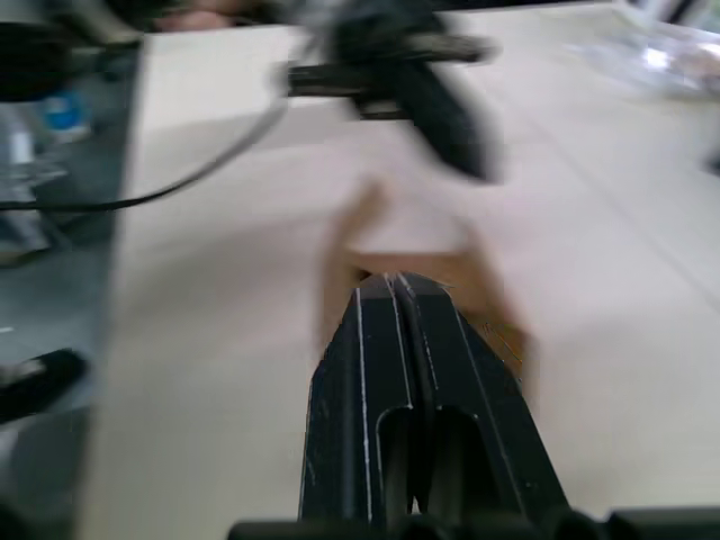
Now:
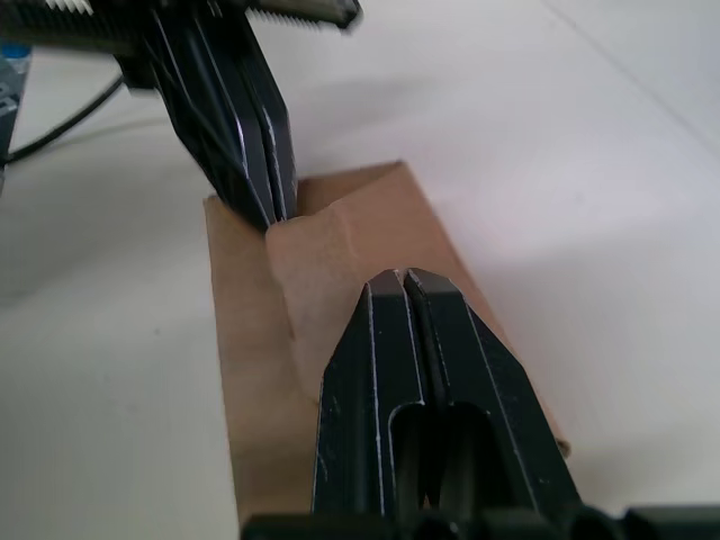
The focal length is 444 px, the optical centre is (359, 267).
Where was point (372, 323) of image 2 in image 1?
on the gripper
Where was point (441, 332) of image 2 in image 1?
on the gripper
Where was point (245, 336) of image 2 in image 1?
hidden
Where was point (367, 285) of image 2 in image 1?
on the gripper
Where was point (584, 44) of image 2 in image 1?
[560, 160]
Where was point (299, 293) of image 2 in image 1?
hidden
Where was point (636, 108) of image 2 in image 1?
[596, 211]
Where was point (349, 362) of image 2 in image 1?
on the gripper
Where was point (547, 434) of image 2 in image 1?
on the gripper
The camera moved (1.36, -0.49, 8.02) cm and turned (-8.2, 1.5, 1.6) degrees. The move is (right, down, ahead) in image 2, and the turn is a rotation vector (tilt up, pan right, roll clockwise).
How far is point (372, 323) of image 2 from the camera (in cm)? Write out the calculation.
In image 1: it moves with the camera, so can't triangulate
Depth ≈ 7.0 cm
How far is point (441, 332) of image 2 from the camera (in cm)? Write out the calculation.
In image 1: it moves with the camera, so can't triangulate
Depth ≈ 6.9 cm
